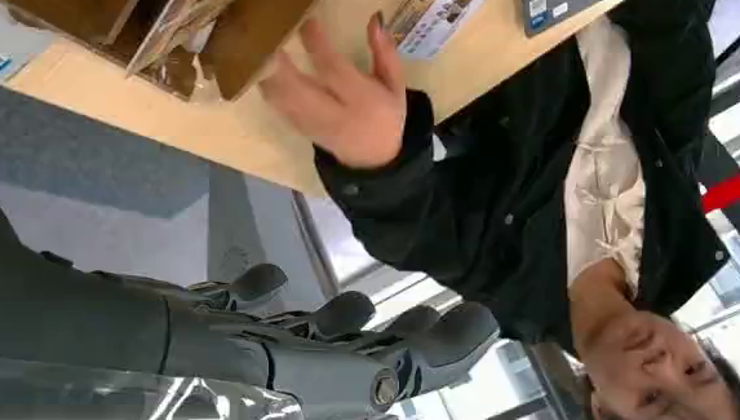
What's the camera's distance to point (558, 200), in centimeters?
I'd estimate 83.3 cm.
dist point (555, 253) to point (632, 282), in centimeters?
Somewhere around 14.0 cm.
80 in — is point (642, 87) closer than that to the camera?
yep
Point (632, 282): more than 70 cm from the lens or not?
yep
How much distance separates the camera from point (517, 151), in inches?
Its depth is about 31.5 in.
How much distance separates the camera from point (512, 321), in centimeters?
It's about 88.2 cm away.
